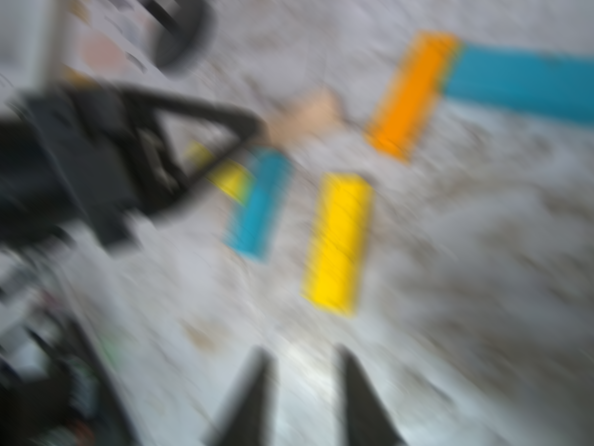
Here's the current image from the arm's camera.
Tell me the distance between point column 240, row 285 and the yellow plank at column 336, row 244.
Close to 0.103 metres.
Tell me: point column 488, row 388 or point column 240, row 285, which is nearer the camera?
It's point column 488, row 388.
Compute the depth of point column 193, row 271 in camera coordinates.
About 0.262 metres from the camera.
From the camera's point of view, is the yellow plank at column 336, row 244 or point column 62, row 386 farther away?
Probably point column 62, row 386.
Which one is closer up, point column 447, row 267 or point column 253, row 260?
I'd say point column 447, row 267.
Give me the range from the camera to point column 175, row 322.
0.259 metres from the camera.
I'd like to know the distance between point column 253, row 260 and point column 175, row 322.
Close to 0.109 metres.
